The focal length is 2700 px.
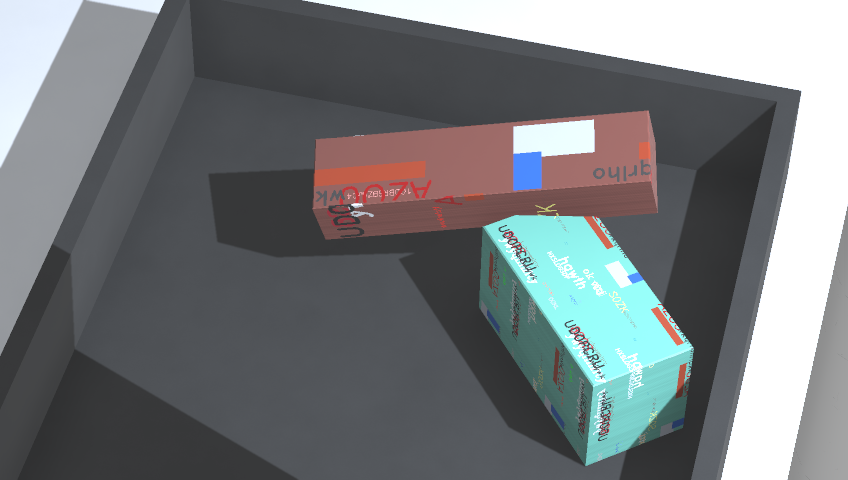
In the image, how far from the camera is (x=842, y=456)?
45.63 inches

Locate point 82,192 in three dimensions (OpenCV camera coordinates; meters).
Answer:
(-0.200, -0.028, 1.581)

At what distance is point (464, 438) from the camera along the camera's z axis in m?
1.553

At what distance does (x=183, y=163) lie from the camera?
1.698 metres

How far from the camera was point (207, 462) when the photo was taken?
1539 millimetres

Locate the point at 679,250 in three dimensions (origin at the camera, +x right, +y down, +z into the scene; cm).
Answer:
(15.7, 0.6, 165.4)

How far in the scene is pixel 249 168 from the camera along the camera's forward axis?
1.696m

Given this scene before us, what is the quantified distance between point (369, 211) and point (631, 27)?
307 mm

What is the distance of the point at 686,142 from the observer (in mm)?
1685

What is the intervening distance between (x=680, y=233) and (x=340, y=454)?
10.63 inches

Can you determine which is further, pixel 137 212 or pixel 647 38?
pixel 647 38

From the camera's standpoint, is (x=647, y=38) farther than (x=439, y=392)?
Yes

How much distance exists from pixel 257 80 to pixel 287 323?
20.2cm

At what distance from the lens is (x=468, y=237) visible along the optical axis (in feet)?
5.443

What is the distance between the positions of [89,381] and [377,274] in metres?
0.188

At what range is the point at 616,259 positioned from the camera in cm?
155.0

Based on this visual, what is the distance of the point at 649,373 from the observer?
1.504 m

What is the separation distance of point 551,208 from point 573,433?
0.432 ft

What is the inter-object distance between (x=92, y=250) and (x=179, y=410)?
0.111 m

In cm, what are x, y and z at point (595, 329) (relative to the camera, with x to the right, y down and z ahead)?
(9.6, 5.0, 151.4)

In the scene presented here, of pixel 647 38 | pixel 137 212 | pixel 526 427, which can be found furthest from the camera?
pixel 647 38

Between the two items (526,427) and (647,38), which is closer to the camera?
(526,427)

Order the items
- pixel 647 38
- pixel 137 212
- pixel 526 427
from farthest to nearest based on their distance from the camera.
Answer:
1. pixel 647 38
2. pixel 137 212
3. pixel 526 427
